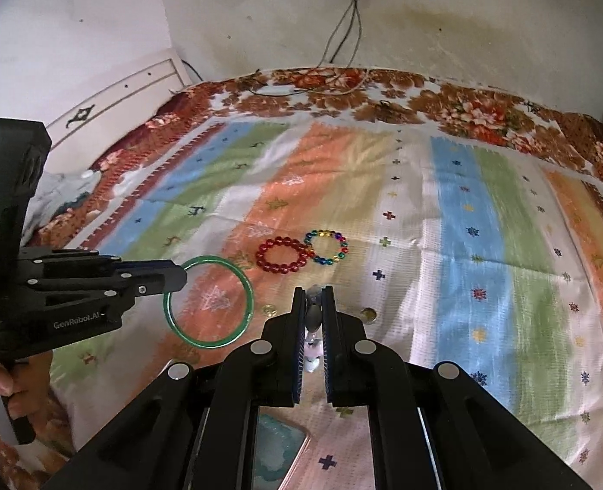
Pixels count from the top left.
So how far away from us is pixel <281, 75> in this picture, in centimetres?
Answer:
approx. 93.3 cm
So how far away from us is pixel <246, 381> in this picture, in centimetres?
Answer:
approx. 6.6 cm
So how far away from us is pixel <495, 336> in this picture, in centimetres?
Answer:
approx. 24.6 cm
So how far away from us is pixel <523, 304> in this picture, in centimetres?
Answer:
approx. 26.2 cm
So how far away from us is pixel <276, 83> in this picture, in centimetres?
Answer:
approx. 91.7 cm
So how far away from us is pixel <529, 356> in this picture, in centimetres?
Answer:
approx. 21.2 cm
